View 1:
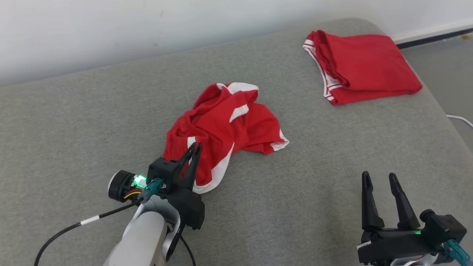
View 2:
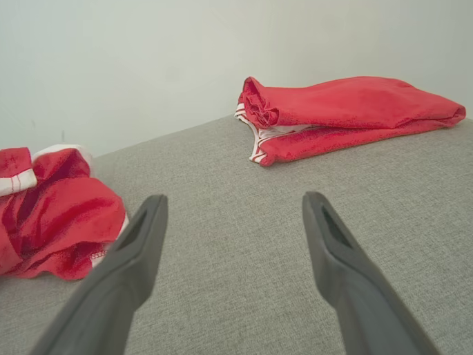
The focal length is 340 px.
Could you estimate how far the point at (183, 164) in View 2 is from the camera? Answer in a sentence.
The depth is 361mm.
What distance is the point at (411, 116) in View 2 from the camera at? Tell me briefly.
319mm, roughly.
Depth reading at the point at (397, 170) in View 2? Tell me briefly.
276mm from the camera.
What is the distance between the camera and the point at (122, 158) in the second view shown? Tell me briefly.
421mm or so.
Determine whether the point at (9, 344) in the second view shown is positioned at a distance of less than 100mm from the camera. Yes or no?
no
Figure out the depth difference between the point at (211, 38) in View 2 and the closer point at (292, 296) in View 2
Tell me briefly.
Looks like 381mm.
